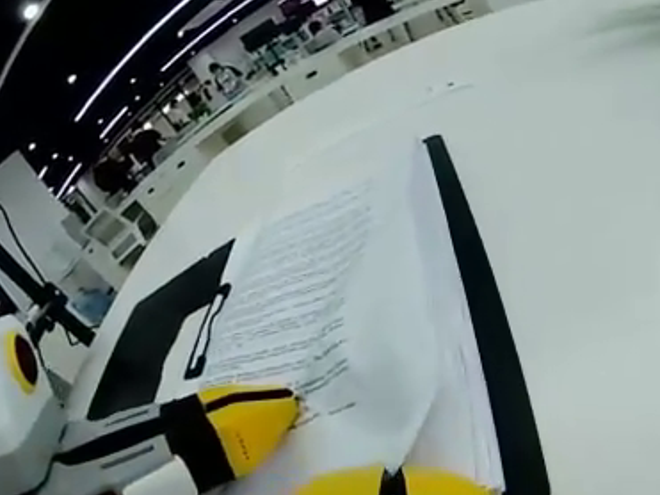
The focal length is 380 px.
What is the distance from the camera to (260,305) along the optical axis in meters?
0.269

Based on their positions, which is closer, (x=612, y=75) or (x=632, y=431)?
(x=632, y=431)

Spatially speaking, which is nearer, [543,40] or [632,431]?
[632,431]

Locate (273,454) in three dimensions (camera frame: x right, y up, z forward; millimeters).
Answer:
(-30, -96, 157)

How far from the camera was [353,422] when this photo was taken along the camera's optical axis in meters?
0.146

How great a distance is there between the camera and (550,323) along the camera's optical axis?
0.455 feet

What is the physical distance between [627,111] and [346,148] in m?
0.318

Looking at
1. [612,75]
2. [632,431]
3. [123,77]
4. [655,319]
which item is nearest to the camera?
[632,431]

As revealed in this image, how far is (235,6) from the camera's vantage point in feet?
17.926

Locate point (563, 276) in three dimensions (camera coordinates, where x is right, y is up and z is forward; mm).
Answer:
(108, -11, 151)

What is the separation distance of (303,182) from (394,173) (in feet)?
0.539

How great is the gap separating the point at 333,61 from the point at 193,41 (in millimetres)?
4791

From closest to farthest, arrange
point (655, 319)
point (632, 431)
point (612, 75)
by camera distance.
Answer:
point (632, 431), point (655, 319), point (612, 75)

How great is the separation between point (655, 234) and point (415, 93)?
0.421m

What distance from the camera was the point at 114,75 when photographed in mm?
4701

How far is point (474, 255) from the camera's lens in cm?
19.3

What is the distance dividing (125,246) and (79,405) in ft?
9.954

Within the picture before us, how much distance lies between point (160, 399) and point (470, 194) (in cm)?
29.4

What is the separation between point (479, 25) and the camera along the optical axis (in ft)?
2.404

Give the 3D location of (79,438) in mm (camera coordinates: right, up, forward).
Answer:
(-131, -87, 140)

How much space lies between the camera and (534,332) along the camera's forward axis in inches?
5.53

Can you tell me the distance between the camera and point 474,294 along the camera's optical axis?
0.173 metres

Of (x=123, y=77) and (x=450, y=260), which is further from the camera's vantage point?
(x=123, y=77)
